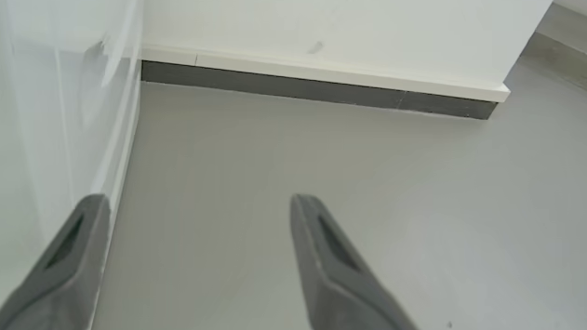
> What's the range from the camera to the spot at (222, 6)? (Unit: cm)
77.8 cm, roughly.
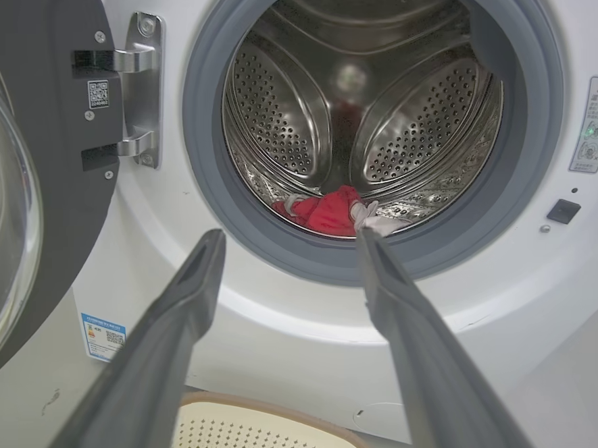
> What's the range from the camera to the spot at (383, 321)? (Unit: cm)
8.2 cm, roughly.
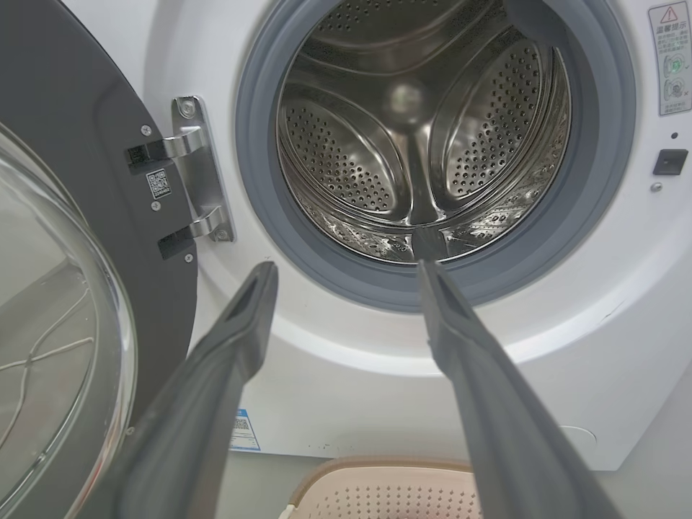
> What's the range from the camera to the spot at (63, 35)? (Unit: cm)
20.8 cm, roughly.
